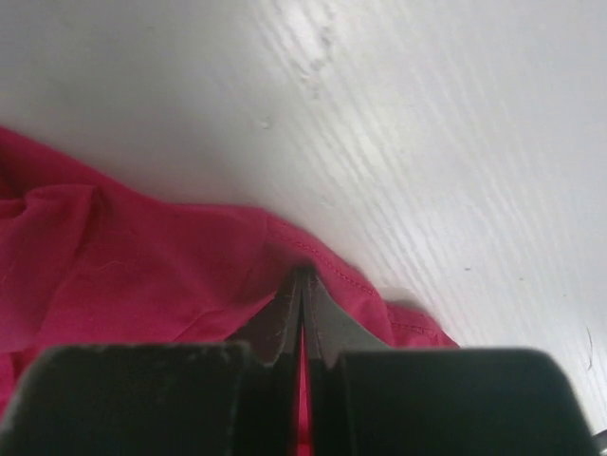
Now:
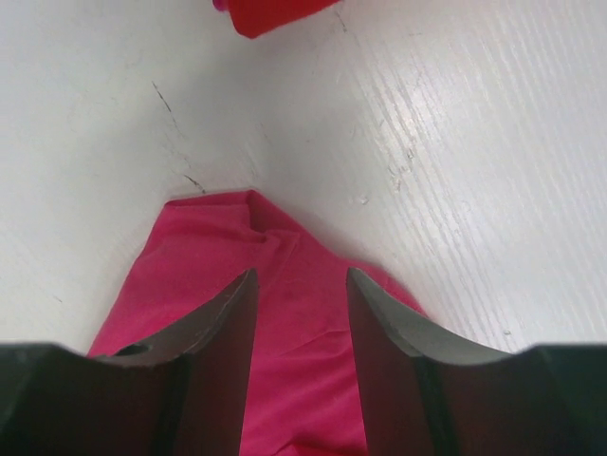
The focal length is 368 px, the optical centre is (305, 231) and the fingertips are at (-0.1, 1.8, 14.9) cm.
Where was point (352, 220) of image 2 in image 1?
[252, 155]
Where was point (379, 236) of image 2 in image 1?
[297, 172]
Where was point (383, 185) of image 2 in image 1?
[293, 95]
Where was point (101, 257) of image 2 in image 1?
out of view
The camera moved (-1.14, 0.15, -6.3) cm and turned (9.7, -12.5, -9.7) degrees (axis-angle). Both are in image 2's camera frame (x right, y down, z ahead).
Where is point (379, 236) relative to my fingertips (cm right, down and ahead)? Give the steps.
Same point in image 1: (297, 172)
Lens distortion: small
Corrected for the turn = (297, 172) rotated by (-9.7, 12.5, 9.7) degrees = (383, 241)
Shift in y = 241 - 236 = 5 px, too small to triangulate
Estimated depth ~ 18.9 cm
Right of the camera = (x - centre x) * depth / focal length = (379 - 305) * 18.9 / 368 = 3.8 cm
Down from the camera = (y - centre y) * depth / focal length = (236 - 231) * 18.9 / 368 = 0.3 cm
From the fingertips = (right, down, depth) - fingertips = (3.8, 0.3, 18.9) - (-0.1, 1.8, 14.9) = (3.9, -1.5, 4.0) cm
Between the fingers? no
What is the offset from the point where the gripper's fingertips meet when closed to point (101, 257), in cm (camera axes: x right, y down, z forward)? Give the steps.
Same point in image 1: out of view, so can't triangulate
Estimated depth ~ 20.5 cm
Right of the camera = (x - centre x) * depth / focal length = (101 - 305) * 20.5 / 368 = -11.4 cm
Down from the camera = (y - centre y) * depth / focal length = (257 - 231) * 20.5 / 368 = 1.4 cm
From the fingertips = (right, down, depth) - fingertips = (-11.4, 1.4, 20.5) - (-0.1, 1.8, 14.9) = (-11.3, -0.4, 5.6) cm
Between the fingers? no
